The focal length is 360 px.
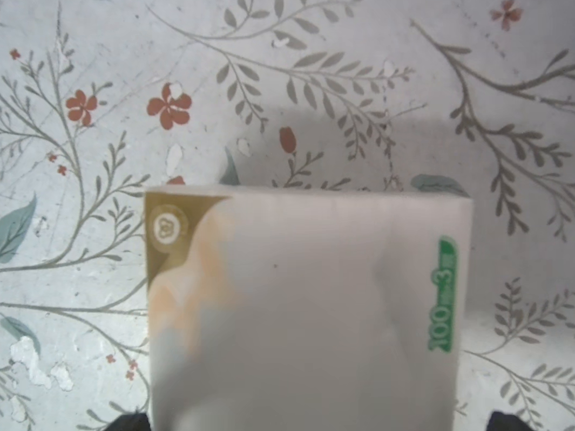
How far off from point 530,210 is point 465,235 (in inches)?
2.89

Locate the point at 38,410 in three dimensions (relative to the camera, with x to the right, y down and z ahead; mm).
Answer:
(-111, 82, 168)

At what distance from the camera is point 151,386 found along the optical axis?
0.097m

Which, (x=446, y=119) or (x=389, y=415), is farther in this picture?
(x=446, y=119)

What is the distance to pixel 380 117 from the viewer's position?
14.2cm

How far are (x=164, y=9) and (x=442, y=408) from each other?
6.37 inches

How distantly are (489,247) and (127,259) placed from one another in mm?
150

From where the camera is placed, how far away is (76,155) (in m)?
0.158

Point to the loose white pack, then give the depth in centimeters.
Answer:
(309,307), 9.0 centimeters

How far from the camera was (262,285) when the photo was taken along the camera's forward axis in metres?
0.091

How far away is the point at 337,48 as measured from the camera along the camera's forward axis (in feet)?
0.468

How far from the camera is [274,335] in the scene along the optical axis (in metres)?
0.091

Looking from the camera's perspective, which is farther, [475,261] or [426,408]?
[475,261]

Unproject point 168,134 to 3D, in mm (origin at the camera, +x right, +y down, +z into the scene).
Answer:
(-47, -30, 153)

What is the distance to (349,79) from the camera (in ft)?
0.468

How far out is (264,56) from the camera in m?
0.146

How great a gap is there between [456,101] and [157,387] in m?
0.137

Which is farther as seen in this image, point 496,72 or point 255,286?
point 496,72
